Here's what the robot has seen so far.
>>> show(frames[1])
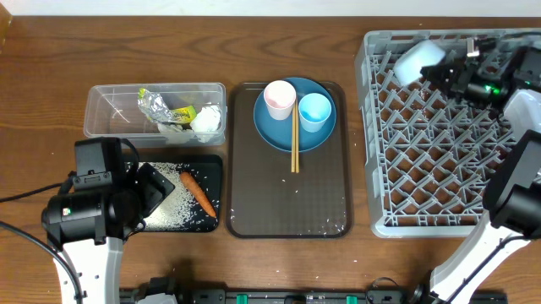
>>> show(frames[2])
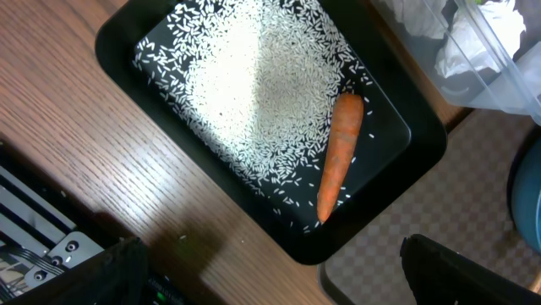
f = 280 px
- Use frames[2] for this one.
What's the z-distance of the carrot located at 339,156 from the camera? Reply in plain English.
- About 10.3 in from the camera.
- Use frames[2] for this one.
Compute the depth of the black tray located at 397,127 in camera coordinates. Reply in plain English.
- Maybe 11.3 in.
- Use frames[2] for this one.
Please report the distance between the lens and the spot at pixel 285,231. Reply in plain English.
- The depth is 11.3 in.
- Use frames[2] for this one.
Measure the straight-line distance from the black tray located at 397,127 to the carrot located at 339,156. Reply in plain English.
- About 3.1 in.
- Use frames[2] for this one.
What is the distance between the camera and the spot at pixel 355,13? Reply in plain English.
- The spot at pixel 355,13 sits about 9.3 in away.
